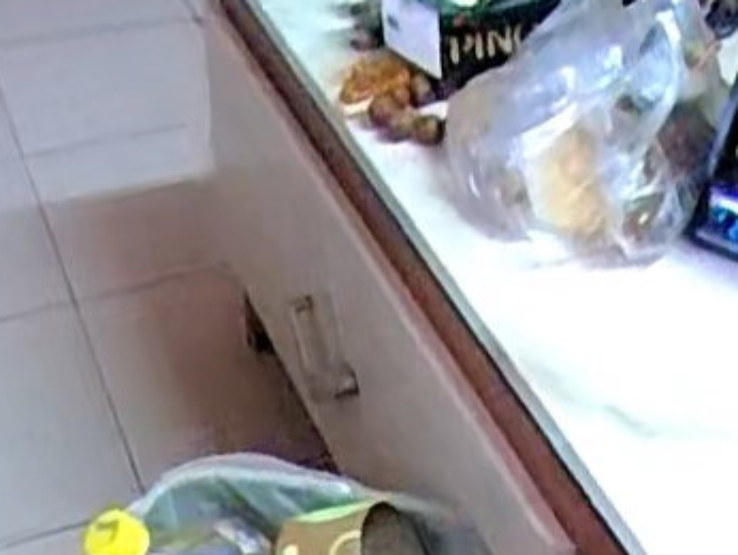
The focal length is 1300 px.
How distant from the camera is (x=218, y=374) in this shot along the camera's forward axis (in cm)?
138.4

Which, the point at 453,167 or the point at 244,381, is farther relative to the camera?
the point at 244,381

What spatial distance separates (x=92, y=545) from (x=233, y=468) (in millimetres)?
117

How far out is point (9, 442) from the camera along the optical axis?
4.714 ft

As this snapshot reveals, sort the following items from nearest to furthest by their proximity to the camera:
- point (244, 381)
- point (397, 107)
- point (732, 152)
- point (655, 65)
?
point (655, 65), point (732, 152), point (397, 107), point (244, 381)

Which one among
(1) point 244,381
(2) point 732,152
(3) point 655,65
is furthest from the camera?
(1) point 244,381

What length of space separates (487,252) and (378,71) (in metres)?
0.204

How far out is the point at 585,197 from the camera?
0.735 metres

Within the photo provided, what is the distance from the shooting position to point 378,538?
2.440 feet

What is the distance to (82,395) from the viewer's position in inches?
56.24

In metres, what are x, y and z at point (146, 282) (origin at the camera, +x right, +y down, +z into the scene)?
(-0.234, 0.006, 1.383)

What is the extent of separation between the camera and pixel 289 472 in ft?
2.625

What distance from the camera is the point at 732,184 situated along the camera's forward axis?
776 mm

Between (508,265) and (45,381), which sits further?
(45,381)

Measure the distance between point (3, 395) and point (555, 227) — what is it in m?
0.847

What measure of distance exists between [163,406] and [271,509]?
0.636 meters

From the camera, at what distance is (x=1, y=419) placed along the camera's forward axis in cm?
142.4

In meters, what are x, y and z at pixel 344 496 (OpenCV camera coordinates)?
(-0.015, 0.135, 0.800)

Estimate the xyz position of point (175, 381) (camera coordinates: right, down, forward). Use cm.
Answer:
(-20.4, 11.0, 139.5)

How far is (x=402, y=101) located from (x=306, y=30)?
21.7 cm

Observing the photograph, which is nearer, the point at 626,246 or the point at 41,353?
the point at 626,246

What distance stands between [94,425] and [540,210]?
813 mm

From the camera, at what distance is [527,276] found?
761 mm
